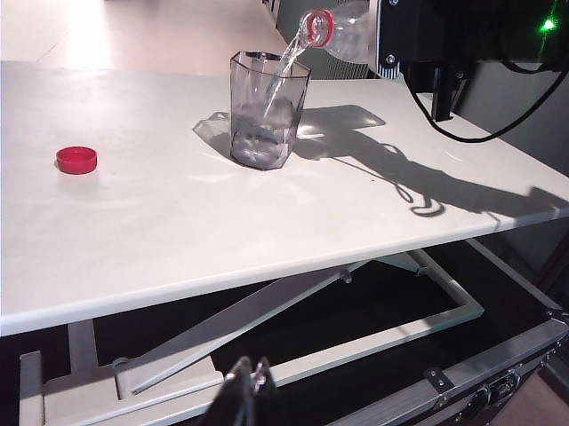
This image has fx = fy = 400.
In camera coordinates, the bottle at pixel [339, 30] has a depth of 39.2 centimeters.
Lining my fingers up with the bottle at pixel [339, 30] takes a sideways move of 5.1 centimeters right.
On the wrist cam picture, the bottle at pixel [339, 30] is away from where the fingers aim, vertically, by 4.5 centimeters up.
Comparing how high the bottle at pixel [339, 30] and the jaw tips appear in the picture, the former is higher.
